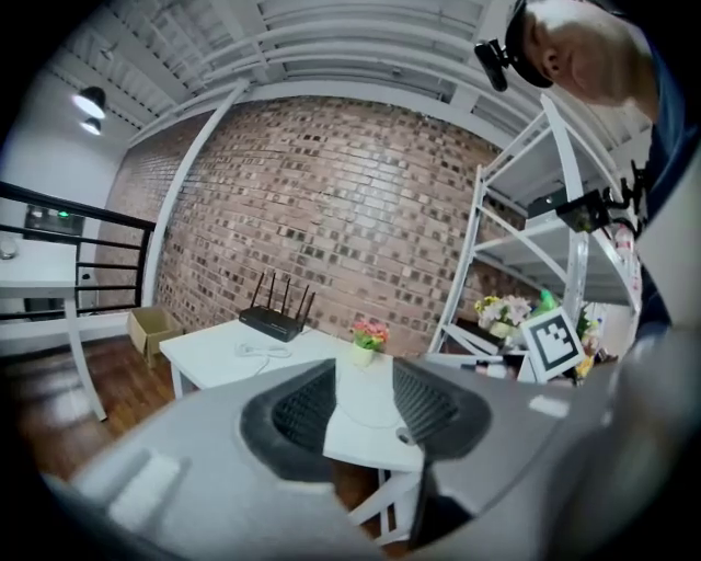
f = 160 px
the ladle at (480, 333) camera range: can't see any ladle
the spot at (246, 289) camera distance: 86.6 cm
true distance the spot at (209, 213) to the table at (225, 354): 107.3 cm
